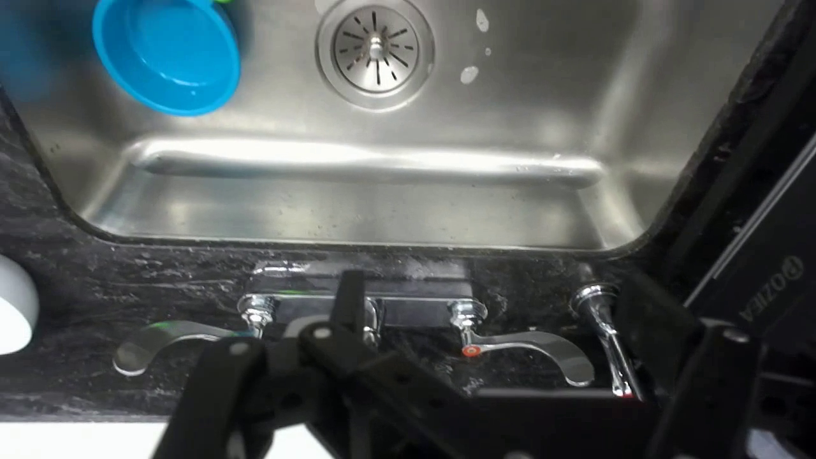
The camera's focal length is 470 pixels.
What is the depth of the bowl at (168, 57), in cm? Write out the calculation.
True size ≈ 12.5 cm
Opposite edges: (99, 58), (240, 58)
Size in pixels = 240 - 99 = 141 px
Depth = focal length · true size / size in pixels = 470 · 12.5 / 141 = 41.7 cm
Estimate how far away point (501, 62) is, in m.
0.464
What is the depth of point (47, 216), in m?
0.410
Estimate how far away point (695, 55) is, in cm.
39.9
